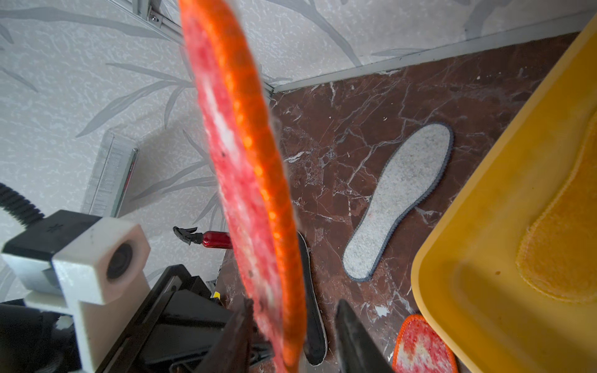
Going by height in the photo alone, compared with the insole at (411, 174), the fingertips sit lower.
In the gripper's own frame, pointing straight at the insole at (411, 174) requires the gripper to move down.
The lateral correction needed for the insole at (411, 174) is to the right.
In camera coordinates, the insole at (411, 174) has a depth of 31.3 centimeters.
